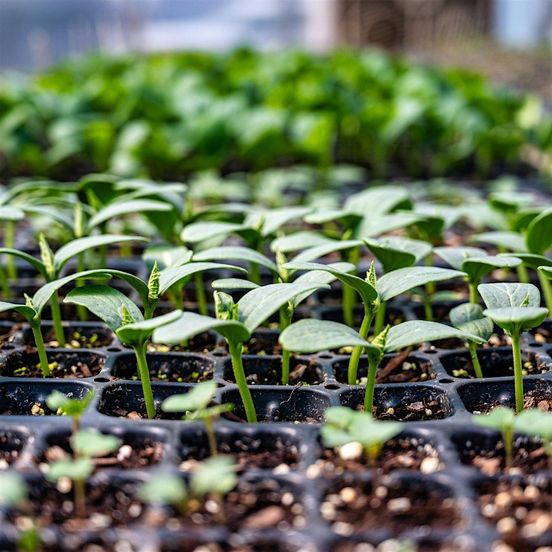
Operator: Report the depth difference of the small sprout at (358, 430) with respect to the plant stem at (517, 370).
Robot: -5.7cm
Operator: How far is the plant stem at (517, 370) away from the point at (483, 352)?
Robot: 6.6cm
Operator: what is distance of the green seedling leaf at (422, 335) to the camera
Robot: 33.6cm
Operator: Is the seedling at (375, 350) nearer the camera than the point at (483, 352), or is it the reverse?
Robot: the seedling at (375, 350)
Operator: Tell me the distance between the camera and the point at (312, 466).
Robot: 32.4cm
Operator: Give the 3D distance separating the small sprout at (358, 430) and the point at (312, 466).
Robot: 2.7cm
